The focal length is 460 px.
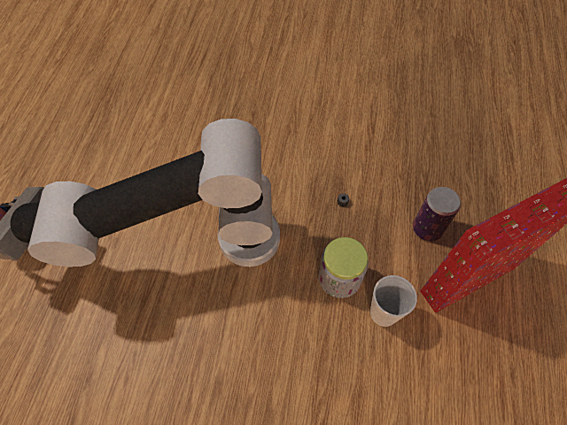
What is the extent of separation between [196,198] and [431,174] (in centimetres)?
59.7

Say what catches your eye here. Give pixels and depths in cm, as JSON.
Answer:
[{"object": "cup", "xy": [392, 300], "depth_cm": 91.4}, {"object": "jar", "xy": [343, 266], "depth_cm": 84.6}, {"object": "can", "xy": [437, 213], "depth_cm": 89.6}, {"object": "box", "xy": [502, 243], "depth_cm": 69.1}]

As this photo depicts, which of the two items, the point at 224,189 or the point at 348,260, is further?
the point at 348,260

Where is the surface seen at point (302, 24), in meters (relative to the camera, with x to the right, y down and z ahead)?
(0.055, -0.542, 1.332)

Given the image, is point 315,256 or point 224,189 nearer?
point 224,189

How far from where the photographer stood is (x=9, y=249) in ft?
2.59

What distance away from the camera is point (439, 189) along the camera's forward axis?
0.92 metres

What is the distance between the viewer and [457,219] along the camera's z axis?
102.2 centimetres

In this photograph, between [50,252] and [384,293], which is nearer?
[50,252]

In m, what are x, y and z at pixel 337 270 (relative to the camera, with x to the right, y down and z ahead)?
(0.099, 0.106, 0.842)

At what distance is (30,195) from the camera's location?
0.83 meters

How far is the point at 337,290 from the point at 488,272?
0.884ft

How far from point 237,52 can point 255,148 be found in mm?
643

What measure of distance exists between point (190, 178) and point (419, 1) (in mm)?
1037

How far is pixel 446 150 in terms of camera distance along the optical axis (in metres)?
1.11

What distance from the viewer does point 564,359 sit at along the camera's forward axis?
876 mm

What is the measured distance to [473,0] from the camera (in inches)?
54.45

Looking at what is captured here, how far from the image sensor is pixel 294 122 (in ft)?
3.79
